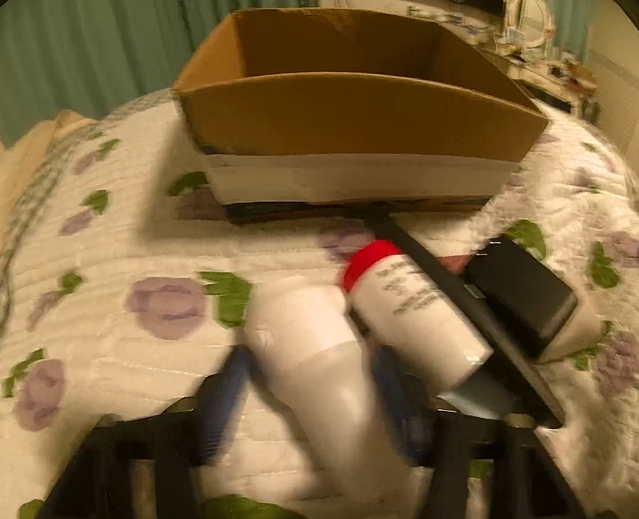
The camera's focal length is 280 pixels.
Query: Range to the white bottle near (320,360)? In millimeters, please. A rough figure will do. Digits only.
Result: 94
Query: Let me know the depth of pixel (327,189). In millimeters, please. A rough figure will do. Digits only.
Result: 157
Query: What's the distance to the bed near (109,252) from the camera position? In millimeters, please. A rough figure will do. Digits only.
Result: 159
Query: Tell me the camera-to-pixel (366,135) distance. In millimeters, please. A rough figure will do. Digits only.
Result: 124
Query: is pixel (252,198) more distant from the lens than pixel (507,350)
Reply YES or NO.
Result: YES
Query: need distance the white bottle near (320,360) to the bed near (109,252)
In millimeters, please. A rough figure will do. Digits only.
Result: 171
